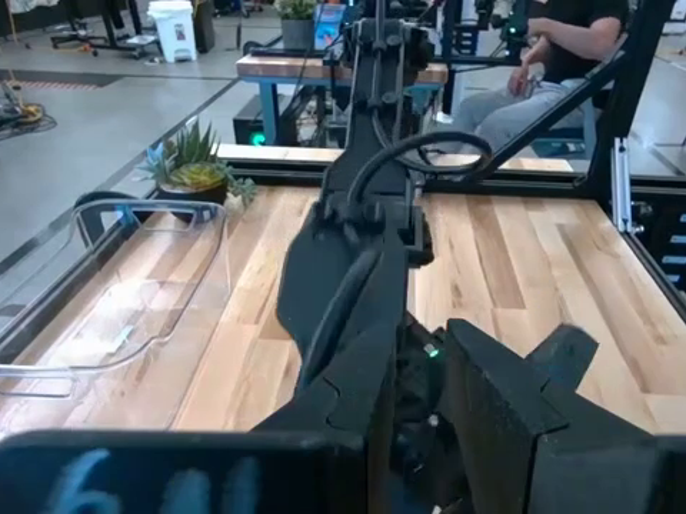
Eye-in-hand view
Work out how far pixel x=498, y=487 is from the camera's viewpoint. Give it in centimetres. Answer in a sentence.

From the look of it, pixel x=498, y=487 is 6.9 cm from the camera.

Report the depth difference of pixel x=76, y=44 with respect to pixel x=296, y=72. Give it in centimetres. Answer in a sentence.

From the camera, pixel x=76, y=44 is more distant than pixel x=296, y=72 by 440.7 cm.

Say which is nearer to the lens: pixel x=538, y=287 or pixel x=243, y=364. Answer in a sentence.

In this photo, of pixel x=538, y=287 and pixel x=243, y=364, the one closer to the camera is pixel x=243, y=364.

Distance of pixel x=279, y=143 from the lens, in centimetres? Answer in a sentence.

The image puts pixel x=279, y=143 at a depth of 211.2 cm.

How far from the camera would you say pixel x=476, y=279 is, in centimetres? Answer in a sentence.

Pixel x=476, y=279 appears at a camera distance of 59.0 cm.

how far apart pixel x=243, y=364 and pixel x=476, y=279
Give it in centimetres. Answer in a sentence.

The actual distance between pixel x=243, y=364 and pixel x=476, y=279 is close to 30.6 cm.

